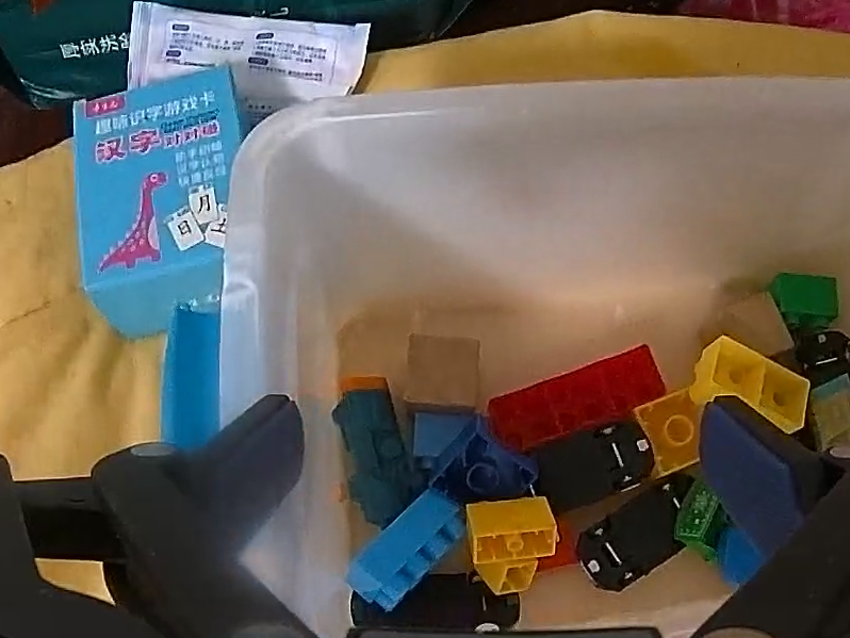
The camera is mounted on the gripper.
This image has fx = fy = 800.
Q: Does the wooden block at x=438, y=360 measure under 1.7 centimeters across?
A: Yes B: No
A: B
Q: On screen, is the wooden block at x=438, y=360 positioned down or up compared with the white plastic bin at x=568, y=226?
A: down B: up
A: A
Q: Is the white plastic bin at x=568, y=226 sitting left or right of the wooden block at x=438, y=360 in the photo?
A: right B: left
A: A
